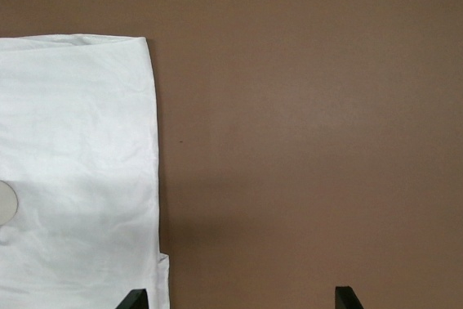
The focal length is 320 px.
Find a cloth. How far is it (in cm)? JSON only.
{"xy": [78, 127], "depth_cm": 58.6}
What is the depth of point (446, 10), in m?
0.573
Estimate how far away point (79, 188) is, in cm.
59.7
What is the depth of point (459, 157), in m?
0.605
